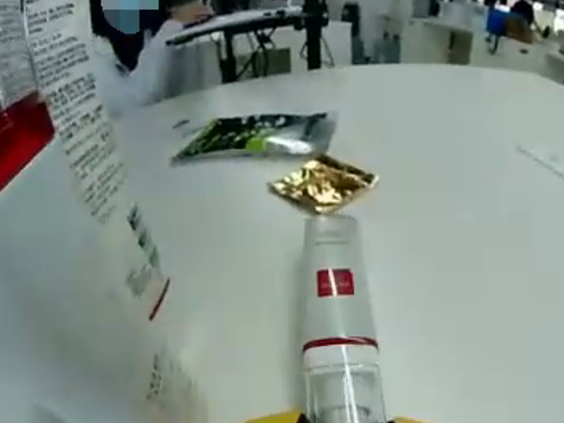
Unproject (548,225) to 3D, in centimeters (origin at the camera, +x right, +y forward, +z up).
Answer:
(19.1, 19.0, -0.3)

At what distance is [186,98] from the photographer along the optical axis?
1.891 feet

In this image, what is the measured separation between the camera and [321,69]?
0.646 metres

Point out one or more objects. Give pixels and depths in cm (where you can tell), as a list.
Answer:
- small bottle [337, 335]: 11.6 cm
- tall tube [80, 207]

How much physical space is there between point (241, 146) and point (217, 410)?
25.4cm

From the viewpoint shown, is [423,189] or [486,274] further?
[423,189]

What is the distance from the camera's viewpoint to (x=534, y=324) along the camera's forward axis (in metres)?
0.129

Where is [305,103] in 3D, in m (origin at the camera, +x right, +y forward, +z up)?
(0.027, 0.447, 0.148)

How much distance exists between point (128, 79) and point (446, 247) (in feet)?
2.595

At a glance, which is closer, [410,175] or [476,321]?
[476,321]

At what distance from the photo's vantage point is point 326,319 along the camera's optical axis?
0.409 ft

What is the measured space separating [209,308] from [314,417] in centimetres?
9.2

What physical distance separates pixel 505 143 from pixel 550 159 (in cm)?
5.5

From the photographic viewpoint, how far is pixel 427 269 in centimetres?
17.3

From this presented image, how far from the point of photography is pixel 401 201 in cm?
23.0

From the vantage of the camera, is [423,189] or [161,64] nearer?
[423,189]

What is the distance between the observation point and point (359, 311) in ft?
0.414

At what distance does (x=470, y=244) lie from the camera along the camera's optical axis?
185 millimetres
